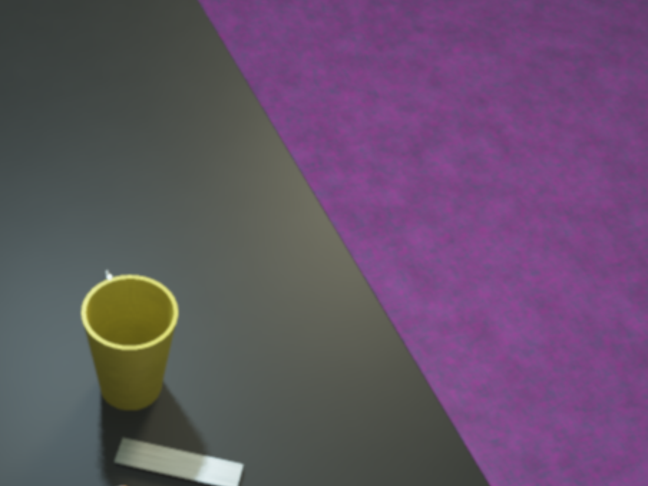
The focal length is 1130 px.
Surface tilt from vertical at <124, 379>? 6 deg
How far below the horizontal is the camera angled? 48 deg
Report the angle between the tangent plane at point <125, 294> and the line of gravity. 6 deg
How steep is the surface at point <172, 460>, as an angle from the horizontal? 0 deg
